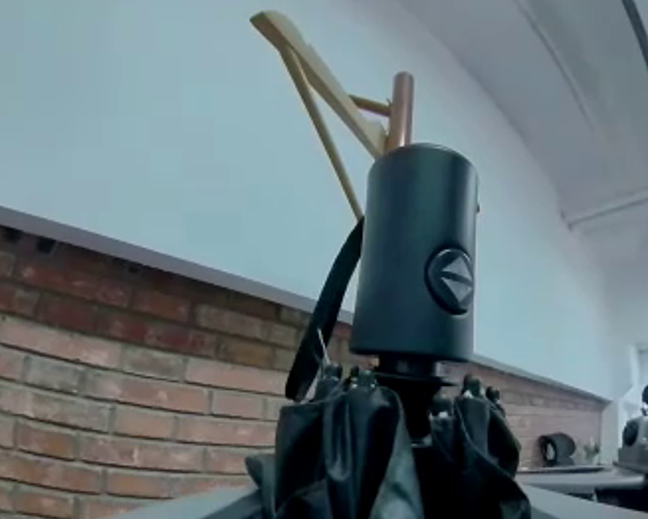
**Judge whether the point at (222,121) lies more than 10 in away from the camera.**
Yes.

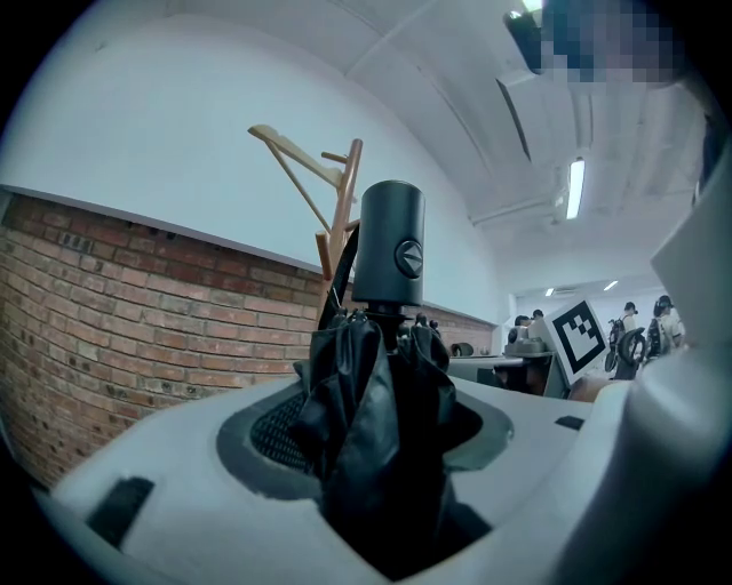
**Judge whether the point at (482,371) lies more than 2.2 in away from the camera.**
Yes.

